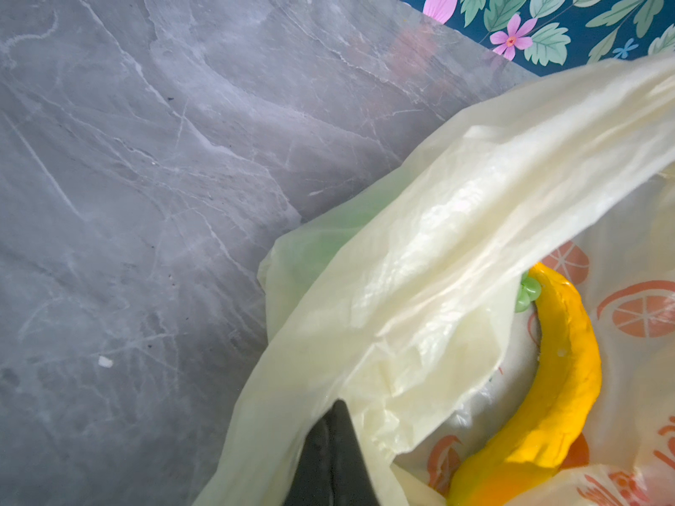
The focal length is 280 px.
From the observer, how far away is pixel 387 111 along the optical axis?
0.840 ft

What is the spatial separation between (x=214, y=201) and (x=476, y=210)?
13.9 centimetres

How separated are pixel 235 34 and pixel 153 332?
0.699ft

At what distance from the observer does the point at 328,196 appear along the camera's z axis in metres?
0.197

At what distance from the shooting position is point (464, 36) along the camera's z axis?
0.379 meters

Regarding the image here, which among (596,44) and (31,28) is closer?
(31,28)

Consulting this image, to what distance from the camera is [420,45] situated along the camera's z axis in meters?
0.325

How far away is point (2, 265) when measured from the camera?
0.119m

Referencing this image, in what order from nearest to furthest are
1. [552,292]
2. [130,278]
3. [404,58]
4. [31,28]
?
[130,278] → [31,28] → [552,292] → [404,58]

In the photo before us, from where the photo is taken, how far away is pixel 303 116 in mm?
215

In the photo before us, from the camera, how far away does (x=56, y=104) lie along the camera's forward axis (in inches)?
5.95

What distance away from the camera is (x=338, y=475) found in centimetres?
6.2

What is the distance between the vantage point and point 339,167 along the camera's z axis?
8.26 inches

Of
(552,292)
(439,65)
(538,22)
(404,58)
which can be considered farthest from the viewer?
(538,22)

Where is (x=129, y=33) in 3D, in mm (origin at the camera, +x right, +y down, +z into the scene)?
(-136, -135, 185)

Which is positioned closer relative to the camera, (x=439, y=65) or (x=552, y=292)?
(x=552, y=292)

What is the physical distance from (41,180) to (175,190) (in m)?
0.058

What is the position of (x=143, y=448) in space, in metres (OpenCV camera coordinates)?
(-0.080, 0.076, 0.115)

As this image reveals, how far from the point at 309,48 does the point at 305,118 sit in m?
0.077

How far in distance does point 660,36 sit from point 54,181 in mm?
705

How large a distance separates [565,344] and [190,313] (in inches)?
9.39

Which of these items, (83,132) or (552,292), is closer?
(83,132)

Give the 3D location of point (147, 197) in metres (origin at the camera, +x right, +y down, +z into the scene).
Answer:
(-0.102, -0.028, 0.151)
